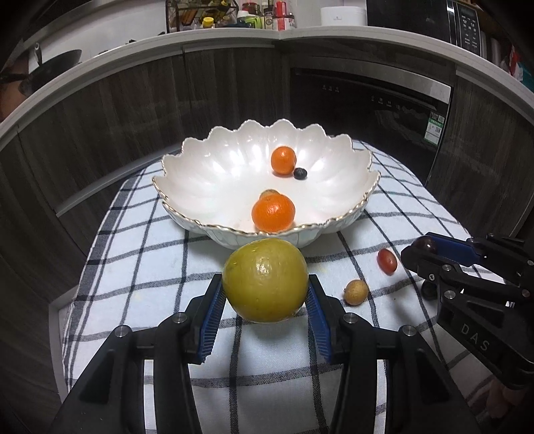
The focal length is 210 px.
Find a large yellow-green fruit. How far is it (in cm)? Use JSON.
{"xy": [266, 274], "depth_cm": 9.4}
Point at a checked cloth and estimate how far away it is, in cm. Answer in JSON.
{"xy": [264, 379], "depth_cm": 12.6}
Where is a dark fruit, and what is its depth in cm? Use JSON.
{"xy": [386, 259], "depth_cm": 18.7}
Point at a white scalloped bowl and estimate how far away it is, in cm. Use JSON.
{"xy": [210, 187], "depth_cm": 30.0}
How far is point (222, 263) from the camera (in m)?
0.211
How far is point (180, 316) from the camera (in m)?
0.074
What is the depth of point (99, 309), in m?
0.158
